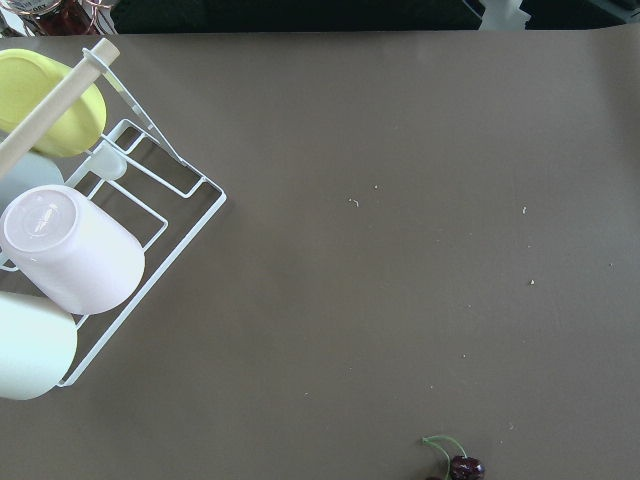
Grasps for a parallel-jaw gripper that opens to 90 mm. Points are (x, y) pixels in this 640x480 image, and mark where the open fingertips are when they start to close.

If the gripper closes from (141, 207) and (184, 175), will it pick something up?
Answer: No

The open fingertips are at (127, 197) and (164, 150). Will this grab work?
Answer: No

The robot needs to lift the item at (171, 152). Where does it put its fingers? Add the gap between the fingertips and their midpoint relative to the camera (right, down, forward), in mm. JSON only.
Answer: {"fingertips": [[139, 189], [162, 164]], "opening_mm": 28, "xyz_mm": [-141, -55, 388]}

